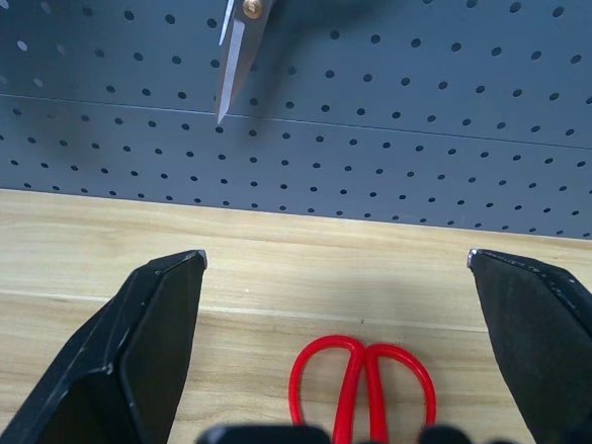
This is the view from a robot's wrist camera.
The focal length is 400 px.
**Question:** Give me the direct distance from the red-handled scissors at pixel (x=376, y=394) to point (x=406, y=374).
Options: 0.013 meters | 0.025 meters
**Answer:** 0.025 meters

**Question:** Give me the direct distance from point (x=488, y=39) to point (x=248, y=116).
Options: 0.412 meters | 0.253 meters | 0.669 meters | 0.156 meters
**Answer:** 0.156 meters

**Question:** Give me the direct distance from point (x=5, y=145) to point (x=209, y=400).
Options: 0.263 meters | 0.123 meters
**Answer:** 0.263 meters

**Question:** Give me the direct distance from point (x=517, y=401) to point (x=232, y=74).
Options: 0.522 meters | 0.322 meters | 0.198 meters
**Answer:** 0.198 meters

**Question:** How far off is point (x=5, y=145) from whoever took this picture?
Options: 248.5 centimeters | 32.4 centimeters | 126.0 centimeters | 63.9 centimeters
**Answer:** 32.4 centimeters

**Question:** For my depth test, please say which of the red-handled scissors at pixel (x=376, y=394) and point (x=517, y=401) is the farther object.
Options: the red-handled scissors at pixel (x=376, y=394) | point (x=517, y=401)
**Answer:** the red-handled scissors at pixel (x=376, y=394)

